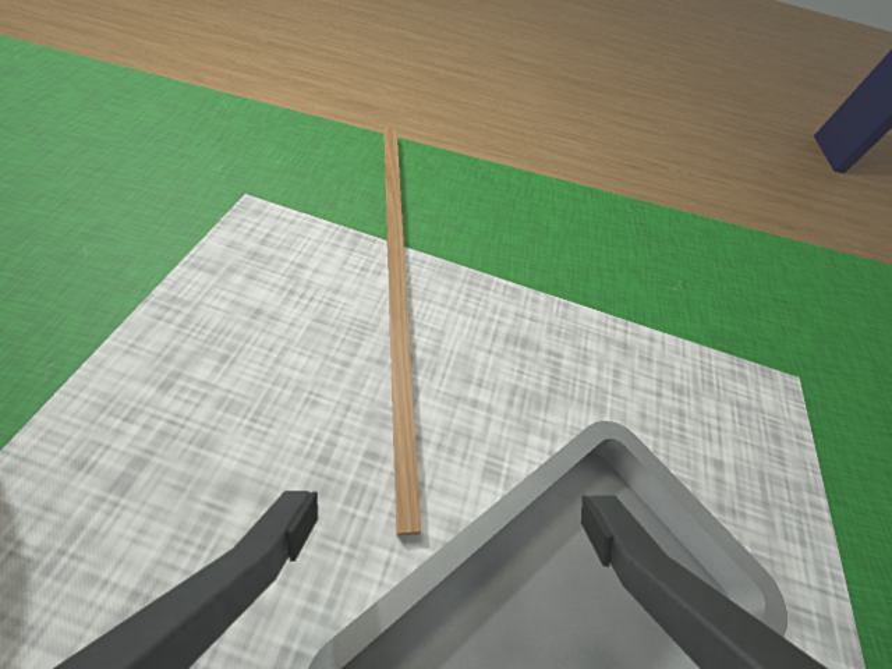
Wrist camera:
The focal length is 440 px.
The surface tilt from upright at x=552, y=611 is 90 deg.
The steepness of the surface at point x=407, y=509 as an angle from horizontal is 0 deg.
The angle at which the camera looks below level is 54 deg.
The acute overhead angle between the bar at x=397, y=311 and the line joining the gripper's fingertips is 83 deg.
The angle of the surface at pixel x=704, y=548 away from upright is 0 deg.
